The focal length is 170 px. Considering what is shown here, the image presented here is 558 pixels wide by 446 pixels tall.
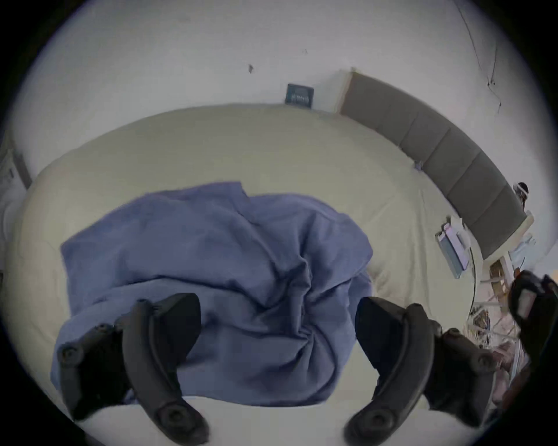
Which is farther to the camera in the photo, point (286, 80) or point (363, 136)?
point (286, 80)

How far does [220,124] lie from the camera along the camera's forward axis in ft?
1.305

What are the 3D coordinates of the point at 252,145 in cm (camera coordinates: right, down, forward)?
(-6.0, -17.6, 33.9)

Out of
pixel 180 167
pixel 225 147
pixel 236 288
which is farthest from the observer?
pixel 225 147

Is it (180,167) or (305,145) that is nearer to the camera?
(180,167)

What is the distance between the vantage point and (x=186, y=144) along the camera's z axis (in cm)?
30.7

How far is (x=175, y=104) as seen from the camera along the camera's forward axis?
1.759ft

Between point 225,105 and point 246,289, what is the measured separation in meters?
0.723

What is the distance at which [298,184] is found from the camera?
27.9 centimetres

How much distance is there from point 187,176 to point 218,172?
0.055 m

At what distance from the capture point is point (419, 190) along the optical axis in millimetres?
384

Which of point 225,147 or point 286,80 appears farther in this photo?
point 286,80

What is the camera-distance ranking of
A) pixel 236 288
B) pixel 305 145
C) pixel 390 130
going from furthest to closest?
pixel 390 130
pixel 305 145
pixel 236 288

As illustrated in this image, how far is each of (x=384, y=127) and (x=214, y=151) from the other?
801 mm

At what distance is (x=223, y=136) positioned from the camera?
35.2 cm

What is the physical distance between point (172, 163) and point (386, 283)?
416 millimetres

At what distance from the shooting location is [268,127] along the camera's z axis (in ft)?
1.378

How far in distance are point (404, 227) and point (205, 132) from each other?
516 millimetres

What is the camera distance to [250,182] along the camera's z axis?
26.0cm

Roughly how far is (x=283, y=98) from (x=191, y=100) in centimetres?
48.0

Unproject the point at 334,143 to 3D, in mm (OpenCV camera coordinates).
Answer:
(159, -232, 426)

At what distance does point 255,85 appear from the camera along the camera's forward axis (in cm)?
62.7

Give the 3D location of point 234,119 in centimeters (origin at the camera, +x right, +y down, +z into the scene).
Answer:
(-14.2, -33.0, 44.1)
